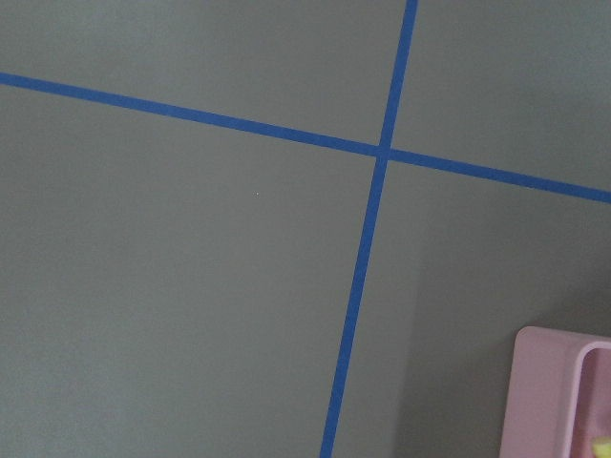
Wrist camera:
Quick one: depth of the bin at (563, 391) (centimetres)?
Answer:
Approx. 28.4 centimetres
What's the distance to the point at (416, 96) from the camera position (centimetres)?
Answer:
Approx. 38.1 centimetres
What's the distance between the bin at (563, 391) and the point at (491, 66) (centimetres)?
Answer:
Approx. 26.3 centimetres
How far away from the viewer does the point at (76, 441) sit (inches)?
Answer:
Approx. 14.9 inches
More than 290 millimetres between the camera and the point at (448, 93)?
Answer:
Yes
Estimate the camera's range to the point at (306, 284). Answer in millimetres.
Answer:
Approx. 379 millimetres
